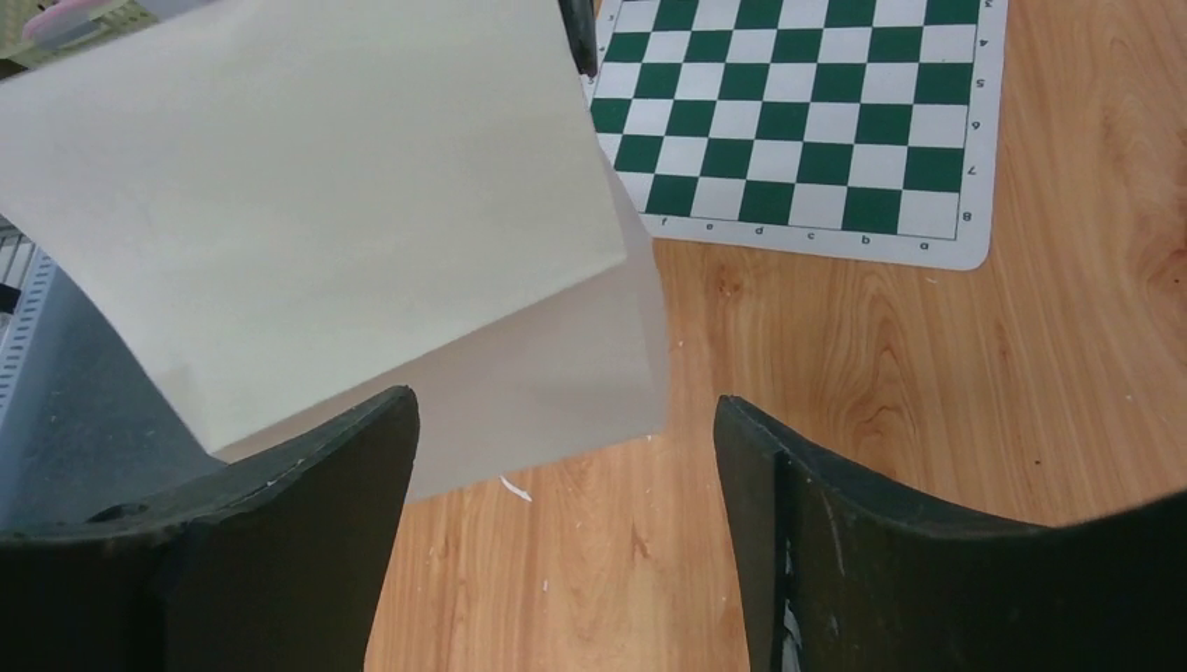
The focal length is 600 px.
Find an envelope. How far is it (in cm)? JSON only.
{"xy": [311, 182], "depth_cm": 13.8}
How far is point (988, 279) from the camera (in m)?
0.395
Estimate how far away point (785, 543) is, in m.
0.093
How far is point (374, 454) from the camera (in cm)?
12.0
